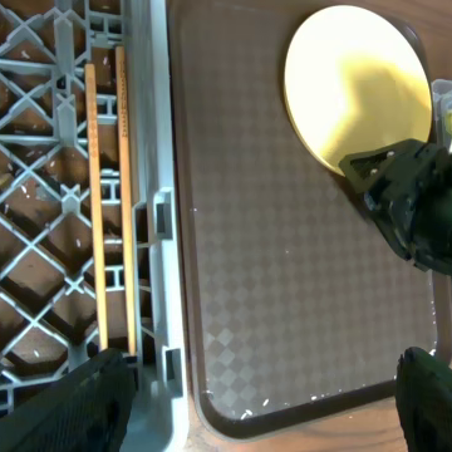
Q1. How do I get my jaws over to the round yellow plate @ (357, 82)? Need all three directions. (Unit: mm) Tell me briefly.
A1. The move is 107 millimetres to the right, 19 millimetres up and 392 millimetres forward.

